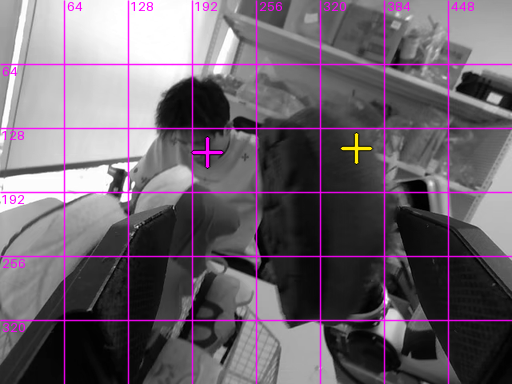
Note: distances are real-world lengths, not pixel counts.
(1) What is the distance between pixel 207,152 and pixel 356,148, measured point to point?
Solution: approximately 897 millimeters
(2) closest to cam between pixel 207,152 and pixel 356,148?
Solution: pixel 356,148
